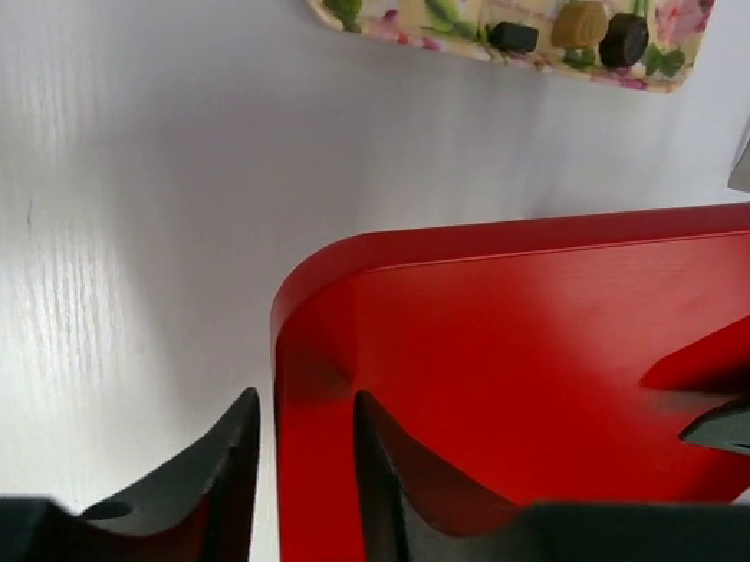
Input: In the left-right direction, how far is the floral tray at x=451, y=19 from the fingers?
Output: Right: 2.7 in
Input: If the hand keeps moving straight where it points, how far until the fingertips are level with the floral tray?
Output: Approx. 8.0 in
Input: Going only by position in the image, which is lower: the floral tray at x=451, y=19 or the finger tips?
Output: The finger tips
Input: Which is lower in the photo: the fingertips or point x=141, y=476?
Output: Point x=141, y=476
